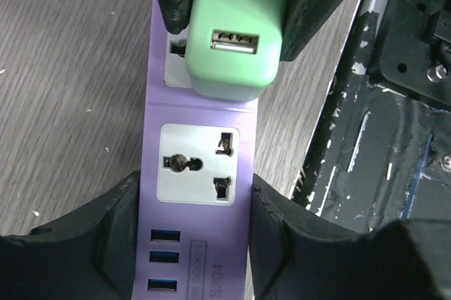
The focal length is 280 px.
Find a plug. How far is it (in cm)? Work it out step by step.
Location: (234, 59)
Edges: (188, 35), (281, 46)
Apparent span = √((281 - 188)² + (46 - 35)²) = 94 px
Real span ≈ 2.5 cm
Depth = focal length · real span / apparent span = 280 · 2.5 / 94 = 7.4 cm
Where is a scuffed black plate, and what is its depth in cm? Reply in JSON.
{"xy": [391, 117], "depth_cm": 17.2}
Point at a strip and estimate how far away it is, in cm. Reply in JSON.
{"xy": [198, 114], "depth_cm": 12.2}
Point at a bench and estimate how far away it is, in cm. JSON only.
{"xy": [32, 98], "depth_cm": 15.0}
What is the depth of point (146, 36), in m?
0.159
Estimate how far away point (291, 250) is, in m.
0.072
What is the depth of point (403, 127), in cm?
17.2
